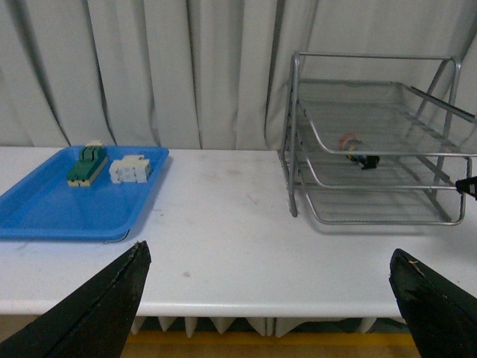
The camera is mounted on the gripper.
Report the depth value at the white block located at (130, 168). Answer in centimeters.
Maybe 59.8 centimeters.
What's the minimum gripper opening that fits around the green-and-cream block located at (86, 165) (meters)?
0.053 meters wide.
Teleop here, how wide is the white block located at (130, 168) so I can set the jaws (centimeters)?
8.0 centimeters wide.
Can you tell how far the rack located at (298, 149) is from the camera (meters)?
0.550 meters or so.
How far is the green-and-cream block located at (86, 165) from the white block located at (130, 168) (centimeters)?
Estimated: 11.3 centimeters.
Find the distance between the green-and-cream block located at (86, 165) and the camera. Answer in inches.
Around 24.8 inches.
